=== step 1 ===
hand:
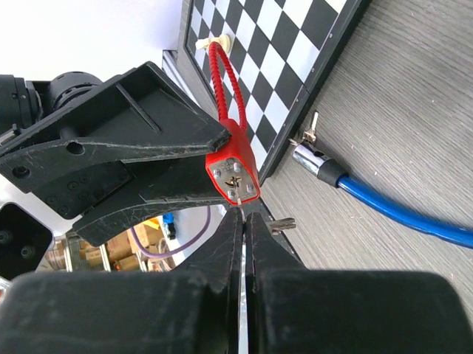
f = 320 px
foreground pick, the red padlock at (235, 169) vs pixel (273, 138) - the red padlock at (235, 169)
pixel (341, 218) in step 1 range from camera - 12.9 inches
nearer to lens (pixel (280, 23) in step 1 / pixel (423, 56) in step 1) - pixel (423, 56) in step 1
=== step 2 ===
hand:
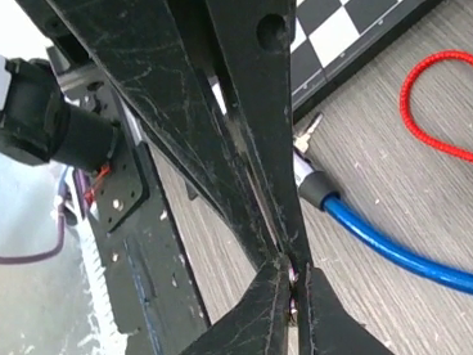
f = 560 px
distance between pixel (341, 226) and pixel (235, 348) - 12.2 inches
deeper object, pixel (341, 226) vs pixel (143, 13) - pixel (341, 226)
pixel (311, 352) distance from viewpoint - 3.3 inches
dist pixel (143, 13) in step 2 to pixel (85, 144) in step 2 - 19.5 inches
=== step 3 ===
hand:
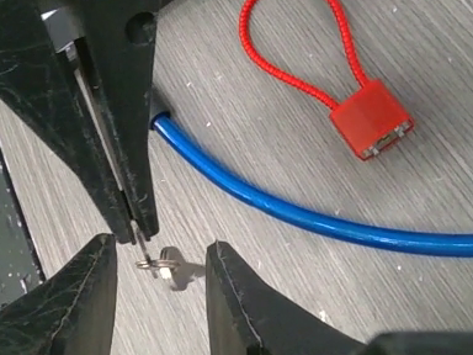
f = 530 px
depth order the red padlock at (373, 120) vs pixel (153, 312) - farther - pixel (153, 312)
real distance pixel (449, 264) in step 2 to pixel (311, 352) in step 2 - 10.4 inches
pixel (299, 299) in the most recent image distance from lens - 12.4 inches
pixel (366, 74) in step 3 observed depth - 12.8 inches
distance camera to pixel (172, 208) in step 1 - 7.8 inches
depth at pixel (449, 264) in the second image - 12.6 inches
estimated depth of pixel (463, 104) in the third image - 11.8 inches
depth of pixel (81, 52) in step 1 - 26.3 inches
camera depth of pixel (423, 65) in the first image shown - 8.9 inches
